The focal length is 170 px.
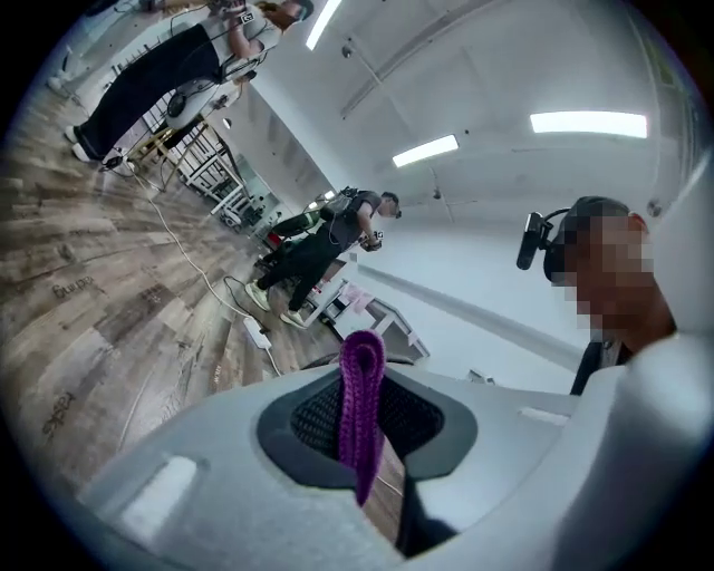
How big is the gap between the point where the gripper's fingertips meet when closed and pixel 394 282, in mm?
2870

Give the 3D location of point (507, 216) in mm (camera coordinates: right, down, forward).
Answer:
(2311, -1001, 2052)

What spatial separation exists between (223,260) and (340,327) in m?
2.148

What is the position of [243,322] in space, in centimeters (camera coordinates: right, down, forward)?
(-67.2, 24.6, 85.0)

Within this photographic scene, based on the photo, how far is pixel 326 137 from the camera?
2933 millimetres

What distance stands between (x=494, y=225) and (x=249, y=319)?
130.99 inches

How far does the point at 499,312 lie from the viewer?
1.498 metres

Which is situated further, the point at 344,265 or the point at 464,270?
the point at 344,265

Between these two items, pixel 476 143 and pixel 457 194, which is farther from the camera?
pixel 457 194

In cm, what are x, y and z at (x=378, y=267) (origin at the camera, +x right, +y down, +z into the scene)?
(37.9, -26.9, 332.4)

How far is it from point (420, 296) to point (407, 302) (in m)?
0.209

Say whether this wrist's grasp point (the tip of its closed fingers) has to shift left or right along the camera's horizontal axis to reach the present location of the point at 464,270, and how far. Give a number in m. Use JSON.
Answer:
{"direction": "right", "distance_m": 1.439}

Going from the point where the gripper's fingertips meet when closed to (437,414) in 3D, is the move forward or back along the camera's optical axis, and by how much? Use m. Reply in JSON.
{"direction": "back", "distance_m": 0.053}

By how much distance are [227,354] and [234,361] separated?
0.148 ft

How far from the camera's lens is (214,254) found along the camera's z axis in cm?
120.2

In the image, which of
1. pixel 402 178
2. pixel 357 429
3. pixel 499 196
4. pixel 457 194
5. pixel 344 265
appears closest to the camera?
pixel 357 429

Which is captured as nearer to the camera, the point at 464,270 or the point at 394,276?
the point at 464,270

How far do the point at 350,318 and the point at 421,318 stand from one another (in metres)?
1.289

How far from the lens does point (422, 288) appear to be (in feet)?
7.814

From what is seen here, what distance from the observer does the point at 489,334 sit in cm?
149.9

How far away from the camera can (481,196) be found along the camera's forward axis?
2203mm

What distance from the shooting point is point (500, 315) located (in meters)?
1.476

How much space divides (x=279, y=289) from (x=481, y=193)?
3.491m

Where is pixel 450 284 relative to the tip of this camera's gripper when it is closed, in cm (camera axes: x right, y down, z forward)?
(121.0, 0.6, 200.3)

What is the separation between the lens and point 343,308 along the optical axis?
3240 millimetres

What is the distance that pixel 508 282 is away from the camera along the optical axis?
161.0 cm

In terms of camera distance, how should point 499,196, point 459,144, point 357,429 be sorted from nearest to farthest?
point 357,429 → point 459,144 → point 499,196
